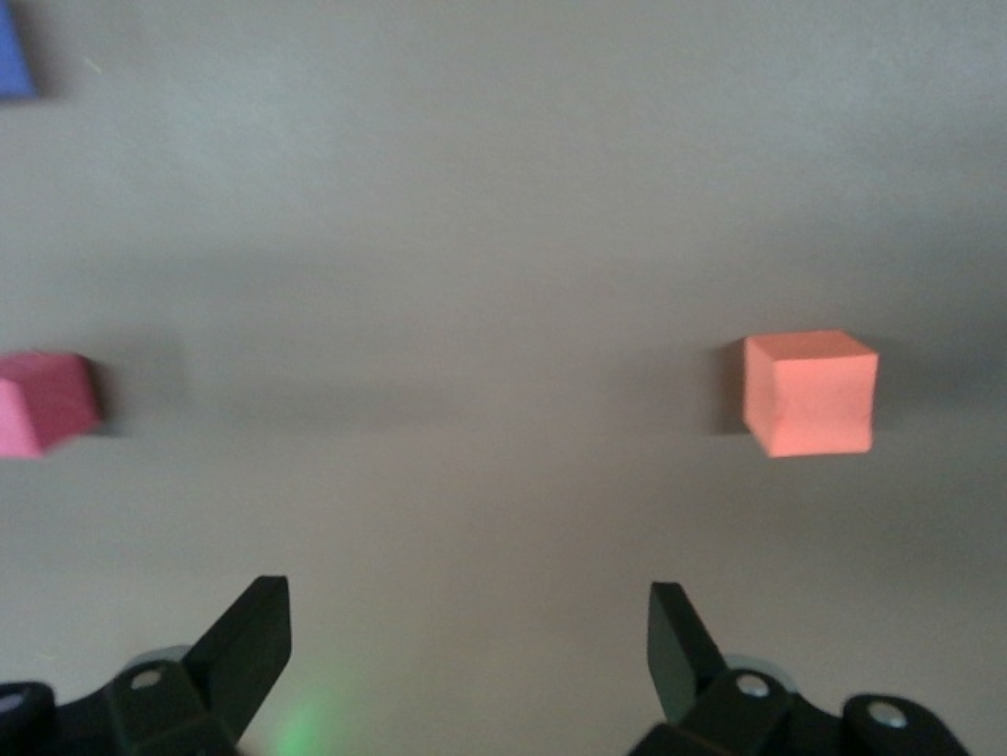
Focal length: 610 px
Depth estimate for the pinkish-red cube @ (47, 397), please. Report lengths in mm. approx. 434 mm
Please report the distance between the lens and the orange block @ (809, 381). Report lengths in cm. approx. 35.5 cm
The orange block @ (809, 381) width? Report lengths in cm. approx. 7.4 cm
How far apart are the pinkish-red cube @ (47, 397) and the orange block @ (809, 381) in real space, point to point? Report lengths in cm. approx. 51.3 cm
